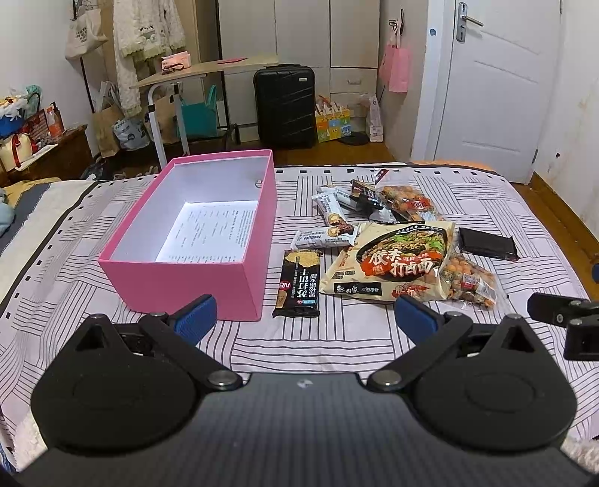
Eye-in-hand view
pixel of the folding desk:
(202, 71)
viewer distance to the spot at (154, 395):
1.8 inches
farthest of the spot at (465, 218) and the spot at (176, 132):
the spot at (176, 132)
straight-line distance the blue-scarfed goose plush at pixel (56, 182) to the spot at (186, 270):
blue-scarfed goose plush not visible
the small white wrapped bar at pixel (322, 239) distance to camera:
16.3 inches
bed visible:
yes
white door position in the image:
(498, 86)
